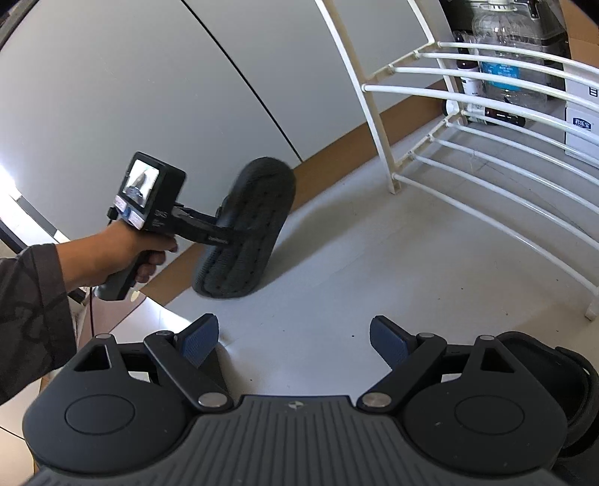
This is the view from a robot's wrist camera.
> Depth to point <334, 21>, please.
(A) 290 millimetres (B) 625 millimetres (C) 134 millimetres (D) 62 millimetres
A
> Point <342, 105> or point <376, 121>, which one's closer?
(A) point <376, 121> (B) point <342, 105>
A
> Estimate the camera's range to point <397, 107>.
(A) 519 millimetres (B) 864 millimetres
A
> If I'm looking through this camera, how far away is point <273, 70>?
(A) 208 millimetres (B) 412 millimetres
B
